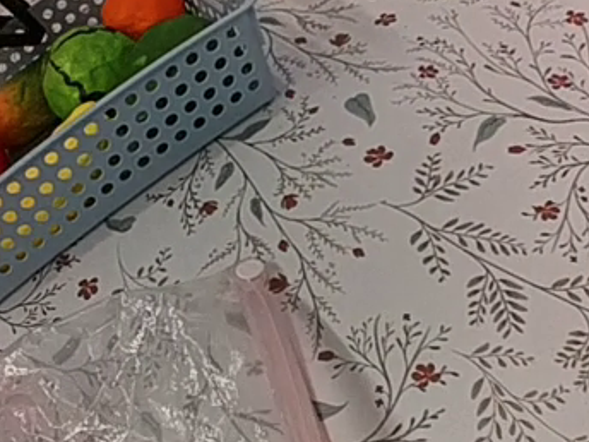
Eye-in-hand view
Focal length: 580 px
Input: The spot at (148, 4) — depth? (in centimetres) Round it. Answer in JSON.
Output: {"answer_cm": 43}
Input: What's the depth of the spot at (564, 261) in this frame? (in centimetres) Round it. Answer in JSON.
Output: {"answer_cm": 28}
Input: Distance from the spot at (7, 213) to the spot at (180, 143)? (in centimetres) Round it. Answer in JSON.
Output: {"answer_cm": 12}
